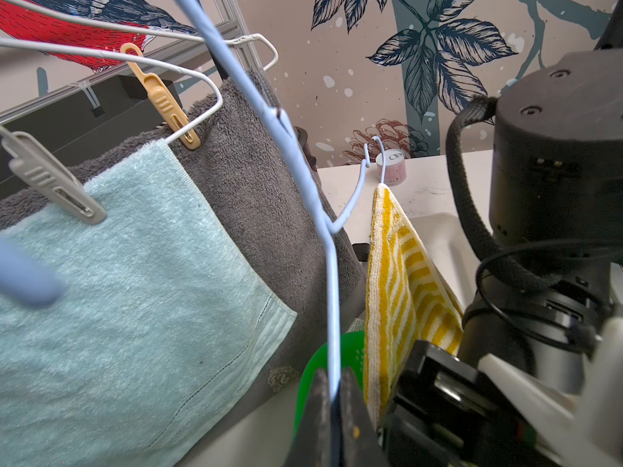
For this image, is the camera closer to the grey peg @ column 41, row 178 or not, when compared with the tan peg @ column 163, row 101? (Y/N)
Y

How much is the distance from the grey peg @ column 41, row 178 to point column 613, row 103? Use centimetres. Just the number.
26

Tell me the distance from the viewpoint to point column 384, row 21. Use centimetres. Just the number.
59

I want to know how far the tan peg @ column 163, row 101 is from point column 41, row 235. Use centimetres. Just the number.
11

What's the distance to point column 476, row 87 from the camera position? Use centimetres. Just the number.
61

